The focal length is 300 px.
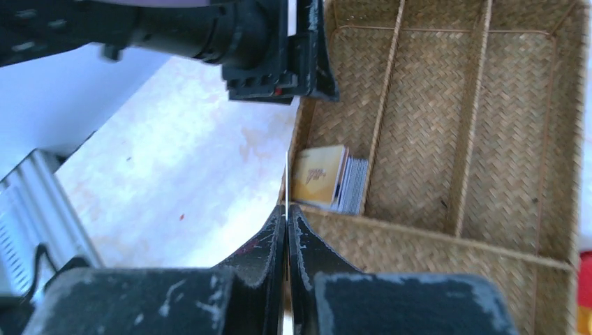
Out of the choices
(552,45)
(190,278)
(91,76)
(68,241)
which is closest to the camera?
(190,278)

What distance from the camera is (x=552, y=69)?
0.32 metres

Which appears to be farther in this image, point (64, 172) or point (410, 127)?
point (64, 172)

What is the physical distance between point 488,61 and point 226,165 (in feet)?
1.11

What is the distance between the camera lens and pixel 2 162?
1.567 feet

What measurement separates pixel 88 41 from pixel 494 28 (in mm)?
407

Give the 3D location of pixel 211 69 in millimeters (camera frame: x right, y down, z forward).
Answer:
(-125, -147, 442)

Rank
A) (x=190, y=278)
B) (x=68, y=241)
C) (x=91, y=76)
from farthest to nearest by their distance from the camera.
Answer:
1. (x=91, y=76)
2. (x=68, y=241)
3. (x=190, y=278)

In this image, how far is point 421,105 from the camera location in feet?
1.15

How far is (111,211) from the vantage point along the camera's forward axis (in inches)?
16.84

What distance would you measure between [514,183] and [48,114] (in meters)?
0.65

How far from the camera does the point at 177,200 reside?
0.40 meters

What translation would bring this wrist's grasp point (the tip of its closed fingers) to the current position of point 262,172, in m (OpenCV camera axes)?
(-0.039, -0.016, 0.234)

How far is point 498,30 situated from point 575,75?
10.3 centimetres

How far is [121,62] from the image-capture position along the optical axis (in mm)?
470

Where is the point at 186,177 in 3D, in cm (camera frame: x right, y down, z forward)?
(-15.0, 1.1, 40.9)

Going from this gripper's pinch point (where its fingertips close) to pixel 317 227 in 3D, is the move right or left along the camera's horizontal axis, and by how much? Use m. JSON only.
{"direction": "right", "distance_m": 0.029}

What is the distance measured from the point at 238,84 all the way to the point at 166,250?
0.807 ft

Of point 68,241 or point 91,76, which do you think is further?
point 91,76

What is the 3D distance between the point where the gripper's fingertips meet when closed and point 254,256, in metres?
0.07

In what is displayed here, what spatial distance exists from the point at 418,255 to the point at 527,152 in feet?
0.51

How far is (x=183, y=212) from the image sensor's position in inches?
15.65

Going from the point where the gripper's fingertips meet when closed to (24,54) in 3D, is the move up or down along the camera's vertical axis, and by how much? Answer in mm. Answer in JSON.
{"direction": "up", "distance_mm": 72}

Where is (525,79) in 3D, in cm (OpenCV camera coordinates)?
(25.3, -10.0, 32.9)

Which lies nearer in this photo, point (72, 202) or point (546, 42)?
point (546, 42)

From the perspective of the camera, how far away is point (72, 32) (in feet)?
0.45

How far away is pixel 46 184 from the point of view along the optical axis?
1.541ft
